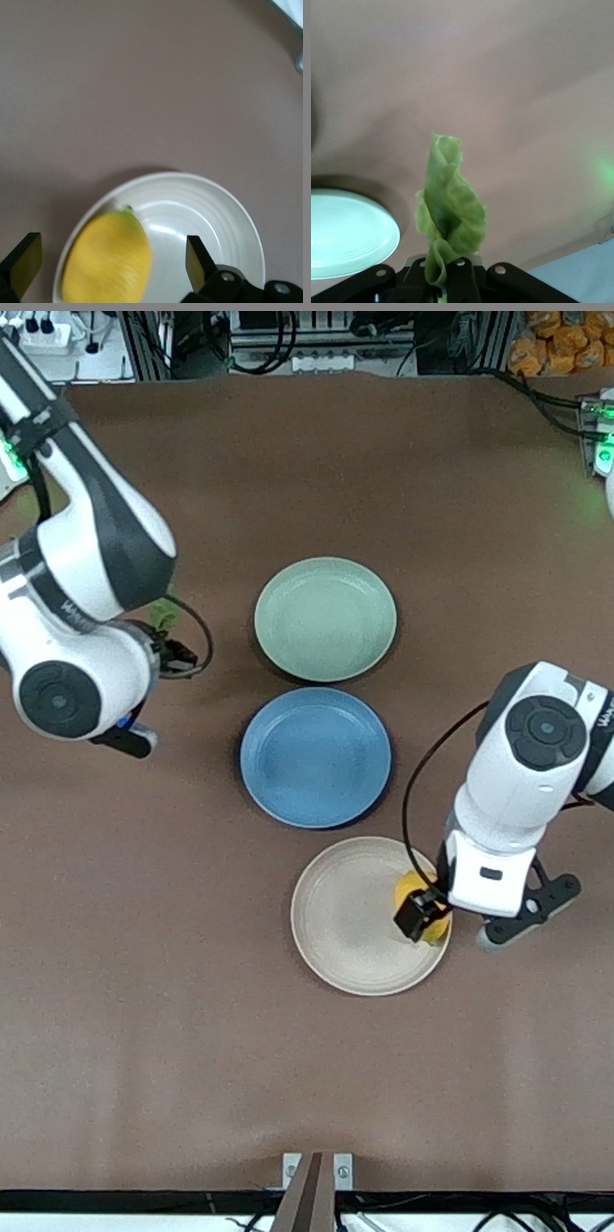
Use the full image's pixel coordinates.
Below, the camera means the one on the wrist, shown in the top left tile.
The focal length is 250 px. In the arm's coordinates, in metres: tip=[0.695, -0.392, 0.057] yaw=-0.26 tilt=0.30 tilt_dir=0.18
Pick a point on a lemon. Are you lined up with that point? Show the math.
Lemon: at (109, 259)
Spot straight below the gripper: (114, 246)
Gap right in the image ≈ -0.004 m
Gap up in the image ≈ -0.006 m
Image right, in the arm's axes = (cos(yaw), sin(yaw)) = (cos(-0.26), sin(-0.26)) = (0.966, -0.257)
Image up, in the arm's axes = (-sin(yaw), cos(yaw)) = (0.257, 0.966)
Move = gap right × image right + gap up × image up = -0.004 × (0.966, -0.257) + (-0.006) × (0.257, 0.966) = (-0.005, -0.005) m
Target = tip + move = (0.695, -0.392) + (-0.005, -0.005) = (0.690, -0.397) m
Length of the move = √((-0.005)² + (-0.005)²) = 0.007 m
Lined up (within 0.02 m)? 0.007 < 0.02, so yes
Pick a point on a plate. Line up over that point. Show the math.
Plate: at (216, 215)
Spot straight below the gripper: (114, 246)
Gap right in the image ≈ 0.113 m
Gap up in the image ≈ 0.002 m
Image right, in the arm's axes = (cos(yaw), sin(yaw)) = (cos(-0.26), sin(-0.26)) = (0.966, -0.257)
Image up, in the arm's axes = (-sin(yaw), cos(yaw)) = (0.257, 0.966)
Move = gap right × image right + gap up × image up = 0.113 × (0.966, -0.257) + 0.002 × (0.257, 0.966) = (0.110, -0.027) m
Target = tip + move = (0.695, -0.392) + (0.110, -0.027) = (0.805, -0.419) m
Length of the move = √(0.110² + (-0.027)²) = 0.113 m
Lined up to begin with (within 0.02 m)? 0.113 ≥ 0.02, so no
